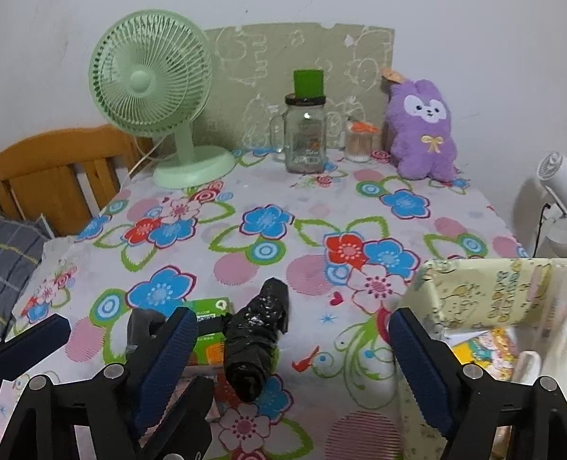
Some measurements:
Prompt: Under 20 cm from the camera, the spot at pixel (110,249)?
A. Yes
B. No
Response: B

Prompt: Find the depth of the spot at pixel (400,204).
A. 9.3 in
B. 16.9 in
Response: B

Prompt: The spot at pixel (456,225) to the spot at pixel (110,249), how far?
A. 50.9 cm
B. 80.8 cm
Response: A

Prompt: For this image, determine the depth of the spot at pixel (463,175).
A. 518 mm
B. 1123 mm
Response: A

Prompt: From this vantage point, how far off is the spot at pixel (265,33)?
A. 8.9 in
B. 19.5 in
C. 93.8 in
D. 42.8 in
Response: B

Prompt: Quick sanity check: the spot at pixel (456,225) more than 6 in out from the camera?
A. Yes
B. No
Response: A

